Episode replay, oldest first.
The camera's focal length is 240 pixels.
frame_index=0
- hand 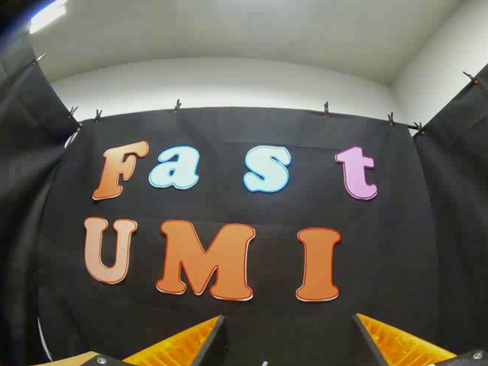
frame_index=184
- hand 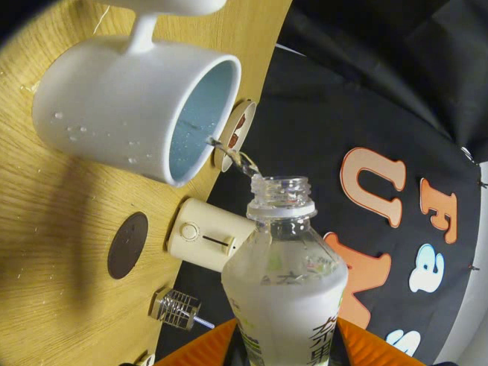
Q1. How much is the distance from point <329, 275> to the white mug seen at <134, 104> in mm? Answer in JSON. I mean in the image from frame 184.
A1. {"estimate_mm": 99}

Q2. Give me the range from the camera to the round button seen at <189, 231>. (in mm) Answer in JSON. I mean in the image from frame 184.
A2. {"estimate_mm": 356}

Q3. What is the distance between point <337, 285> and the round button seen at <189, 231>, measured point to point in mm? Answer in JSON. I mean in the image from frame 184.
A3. {"estimate_mm": 299}

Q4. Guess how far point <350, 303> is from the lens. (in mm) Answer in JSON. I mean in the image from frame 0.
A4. {"estimate_mm": 660}

